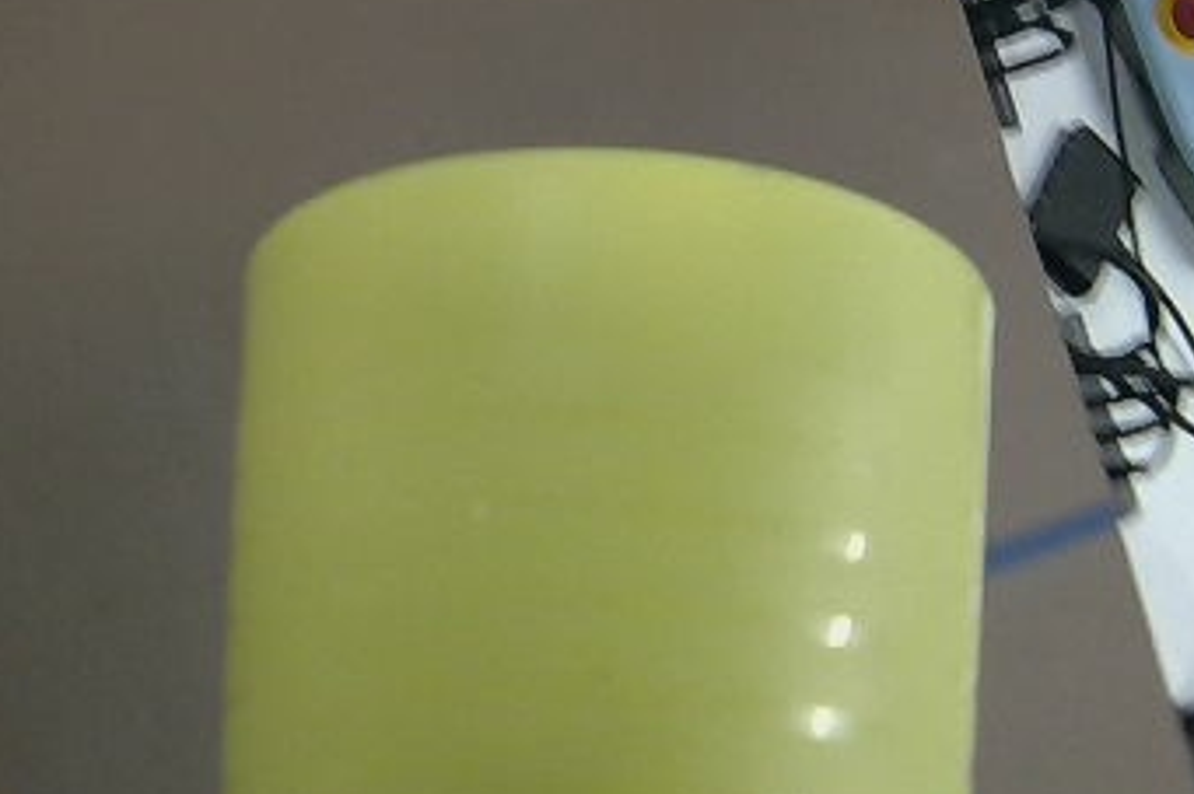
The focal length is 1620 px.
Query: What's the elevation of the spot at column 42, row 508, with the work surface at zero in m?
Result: 0.000
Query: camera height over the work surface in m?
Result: 0.415
